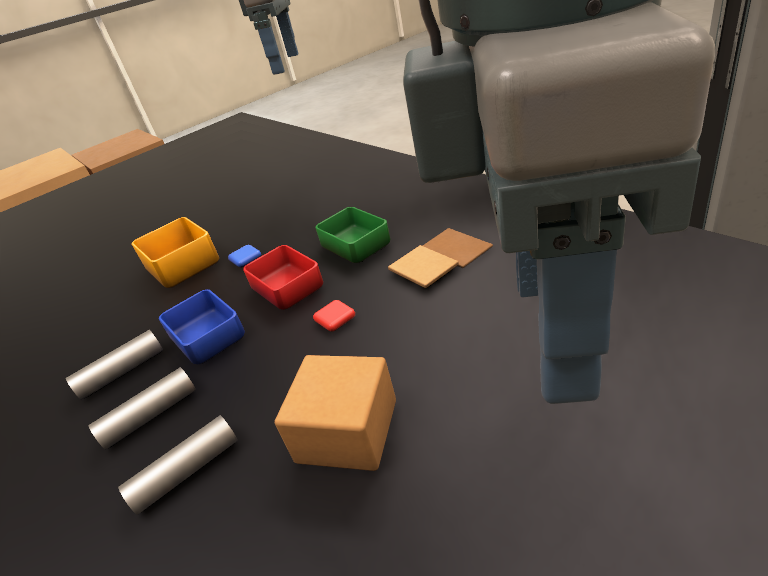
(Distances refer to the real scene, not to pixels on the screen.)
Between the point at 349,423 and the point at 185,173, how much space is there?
2.934 ft

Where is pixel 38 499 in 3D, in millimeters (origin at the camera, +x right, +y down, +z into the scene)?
(-326, 199, 483)

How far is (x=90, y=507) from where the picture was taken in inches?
18.27

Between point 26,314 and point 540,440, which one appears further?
point 26,314

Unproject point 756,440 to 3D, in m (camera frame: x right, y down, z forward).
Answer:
(0.286, 0.117, 0.393)

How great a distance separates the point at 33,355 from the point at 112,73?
371.3 centimetres

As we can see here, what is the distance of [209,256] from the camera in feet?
2.50

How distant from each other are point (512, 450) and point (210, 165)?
94.6 cm

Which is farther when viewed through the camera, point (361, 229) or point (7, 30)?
point (7, 30)

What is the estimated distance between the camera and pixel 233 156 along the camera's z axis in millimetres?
1146

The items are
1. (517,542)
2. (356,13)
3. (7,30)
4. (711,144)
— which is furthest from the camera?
(356,13)

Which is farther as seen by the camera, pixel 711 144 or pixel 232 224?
pixel 711 144

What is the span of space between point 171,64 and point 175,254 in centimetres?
381.0

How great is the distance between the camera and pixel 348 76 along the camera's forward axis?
4.47 metres

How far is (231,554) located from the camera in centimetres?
40.2

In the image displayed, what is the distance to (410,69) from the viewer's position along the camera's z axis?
0.499ft

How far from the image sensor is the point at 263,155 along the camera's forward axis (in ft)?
3.65

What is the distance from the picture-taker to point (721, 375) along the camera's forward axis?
1.461 feet

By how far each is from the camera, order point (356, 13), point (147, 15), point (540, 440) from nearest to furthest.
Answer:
1. point (540, 440)
2. point (147, 15)
3. point (356, 13)

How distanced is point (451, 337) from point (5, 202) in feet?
8.74

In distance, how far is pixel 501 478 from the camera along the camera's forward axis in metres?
0.41

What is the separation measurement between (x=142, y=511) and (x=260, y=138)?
3.087 ft

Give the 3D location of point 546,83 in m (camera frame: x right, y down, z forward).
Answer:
(0.035, -0.044, 0.109)
